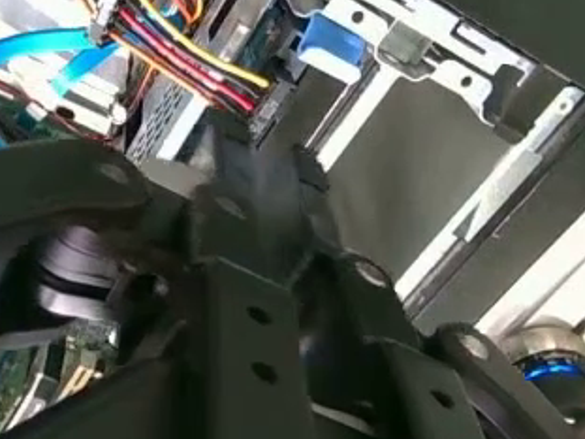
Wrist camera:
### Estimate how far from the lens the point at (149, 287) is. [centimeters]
Approximately 10.8 centimeters.

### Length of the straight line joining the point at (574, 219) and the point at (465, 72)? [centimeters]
roughly 5.2 centimeters

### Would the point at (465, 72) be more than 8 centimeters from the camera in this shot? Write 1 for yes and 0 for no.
1

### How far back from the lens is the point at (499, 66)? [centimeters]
Roughly 19.3 centimeters.

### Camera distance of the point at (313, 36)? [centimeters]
19.1 centimeters from the camera.

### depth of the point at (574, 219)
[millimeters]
Around 215 millimeters.

